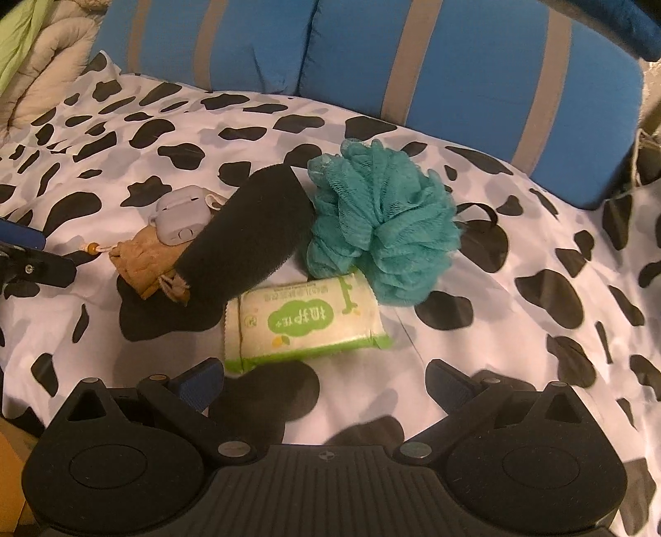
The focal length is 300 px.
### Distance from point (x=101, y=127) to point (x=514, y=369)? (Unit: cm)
71.5 centimeters

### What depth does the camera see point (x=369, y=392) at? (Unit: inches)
7.6 inches

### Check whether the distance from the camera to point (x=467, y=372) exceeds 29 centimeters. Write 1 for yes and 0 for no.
0

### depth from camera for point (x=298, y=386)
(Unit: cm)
19.2 centimeters

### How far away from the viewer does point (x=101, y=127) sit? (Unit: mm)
418 millimeters

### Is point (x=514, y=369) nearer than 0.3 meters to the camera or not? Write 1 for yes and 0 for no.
1

